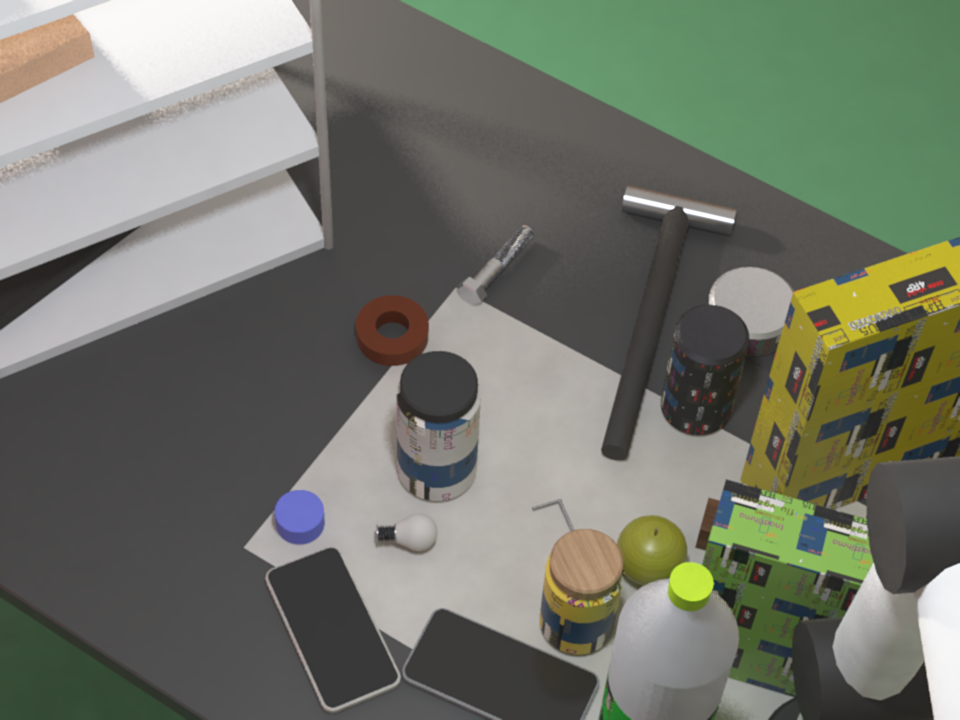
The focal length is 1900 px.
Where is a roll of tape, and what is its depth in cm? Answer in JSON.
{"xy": [392, 314], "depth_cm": 179.7}
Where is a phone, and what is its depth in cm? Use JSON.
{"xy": [496, 672], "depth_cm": 159.7}
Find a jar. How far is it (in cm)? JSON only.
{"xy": [438, 425], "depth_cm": 159.4}
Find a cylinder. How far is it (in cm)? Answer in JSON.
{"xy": [299, 517], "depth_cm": 165.8}
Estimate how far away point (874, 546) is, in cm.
120.8
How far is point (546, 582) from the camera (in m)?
1.556
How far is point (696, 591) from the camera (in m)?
1.306
